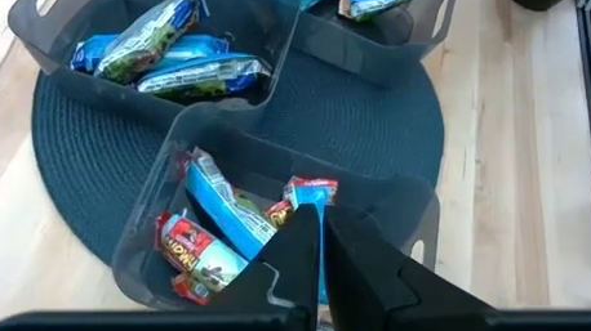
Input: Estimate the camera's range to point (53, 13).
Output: Depth: 32.8 centimetres.
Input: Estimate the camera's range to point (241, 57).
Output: Depth: 36.9 centimetres.
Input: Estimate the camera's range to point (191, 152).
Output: Depth: 31.0 centimetres.
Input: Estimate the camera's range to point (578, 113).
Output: Depth: 48.6 centimetres.
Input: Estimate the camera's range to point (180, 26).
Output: Depth: 35.9 centimetres.
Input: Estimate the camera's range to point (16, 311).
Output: Depth: 28.4 centimetres.
